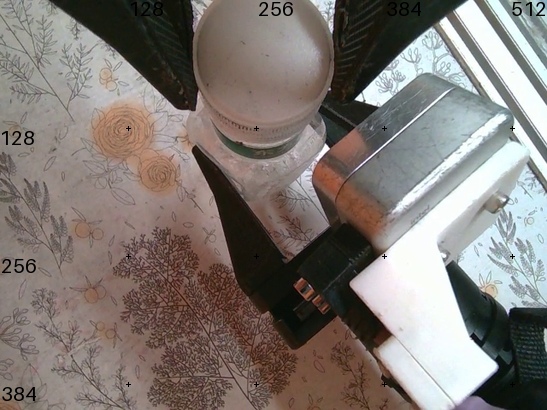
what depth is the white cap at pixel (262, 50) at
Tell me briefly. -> Somewhere near 3.4 in.
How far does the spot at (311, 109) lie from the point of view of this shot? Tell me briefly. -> I'd say 3.5 in.
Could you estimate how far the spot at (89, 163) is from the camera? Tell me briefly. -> I'd say 9.6 in.
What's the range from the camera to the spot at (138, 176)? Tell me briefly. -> 9.7 in or so.
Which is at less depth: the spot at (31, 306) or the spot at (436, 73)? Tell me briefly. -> The nearer one is the spot at (31, 306).
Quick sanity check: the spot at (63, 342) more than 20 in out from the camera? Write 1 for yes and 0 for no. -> 0
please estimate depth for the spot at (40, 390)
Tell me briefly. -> It's about 9.0 in away.
